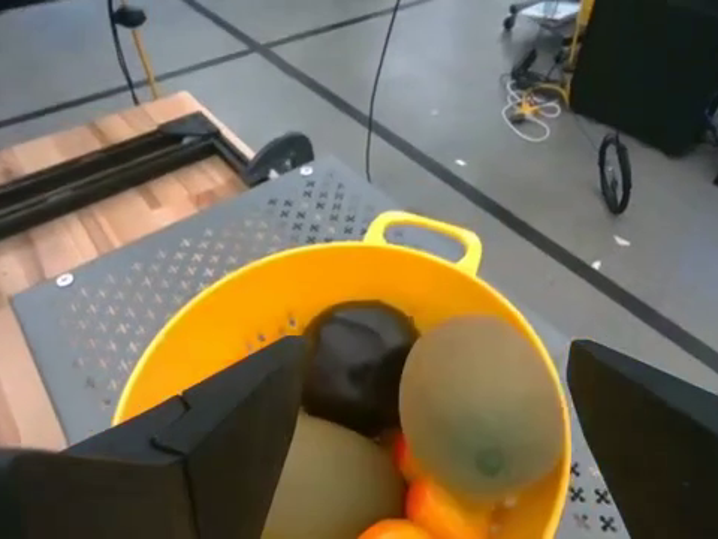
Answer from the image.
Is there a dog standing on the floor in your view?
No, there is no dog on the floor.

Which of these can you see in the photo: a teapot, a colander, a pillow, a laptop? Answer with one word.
Colander

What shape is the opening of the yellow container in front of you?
The opening of the yellow container is round.

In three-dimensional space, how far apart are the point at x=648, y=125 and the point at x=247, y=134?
about 184.6 cm

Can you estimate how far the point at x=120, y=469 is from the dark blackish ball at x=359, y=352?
about 14.6 cm

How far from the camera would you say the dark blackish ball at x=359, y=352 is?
about 18.9 cm

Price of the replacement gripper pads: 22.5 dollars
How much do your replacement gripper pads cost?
The replacement gripper pads cost 22.5 dollars.

